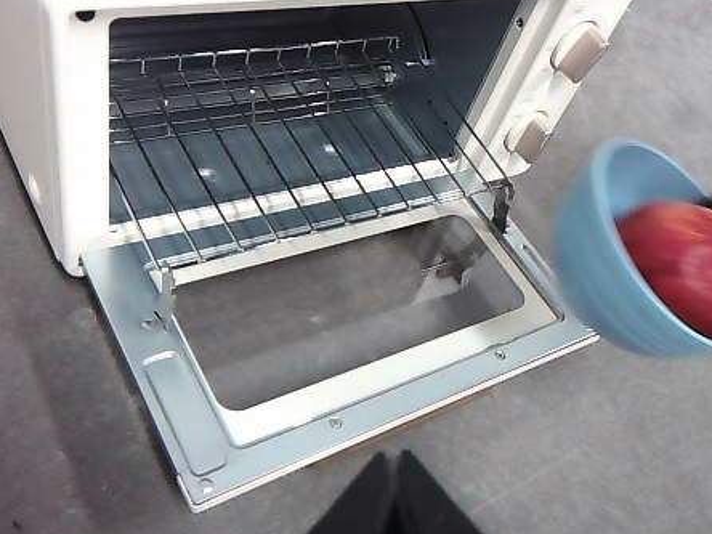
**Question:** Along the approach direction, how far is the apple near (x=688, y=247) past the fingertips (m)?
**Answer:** 0.268 metres

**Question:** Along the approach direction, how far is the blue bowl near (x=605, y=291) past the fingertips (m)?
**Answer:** 0.255 metres

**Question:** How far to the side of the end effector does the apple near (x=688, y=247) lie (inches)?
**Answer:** 6.1 inches to the right

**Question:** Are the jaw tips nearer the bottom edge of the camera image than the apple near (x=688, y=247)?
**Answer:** yes

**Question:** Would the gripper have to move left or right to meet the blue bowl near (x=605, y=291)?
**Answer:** right

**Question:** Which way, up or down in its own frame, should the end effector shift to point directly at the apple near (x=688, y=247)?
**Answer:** down

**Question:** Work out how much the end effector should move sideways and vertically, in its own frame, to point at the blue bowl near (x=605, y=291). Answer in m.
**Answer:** 0.109 metres to the right, 0.061 metres down

